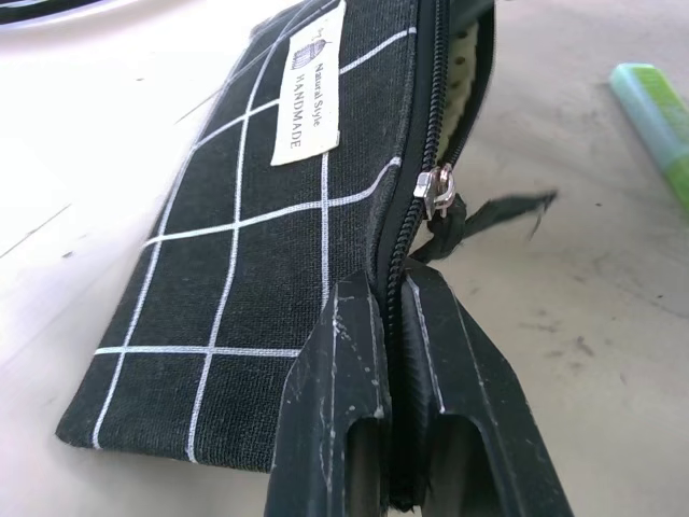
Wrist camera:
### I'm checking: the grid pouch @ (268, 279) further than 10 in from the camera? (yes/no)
No

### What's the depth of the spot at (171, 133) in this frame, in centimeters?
19.4 cm

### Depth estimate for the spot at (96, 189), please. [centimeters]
17.5 cm

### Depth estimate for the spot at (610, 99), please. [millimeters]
232 mm

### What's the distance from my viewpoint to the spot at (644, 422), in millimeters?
134 mm

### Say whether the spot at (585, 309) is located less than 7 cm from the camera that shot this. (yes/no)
No

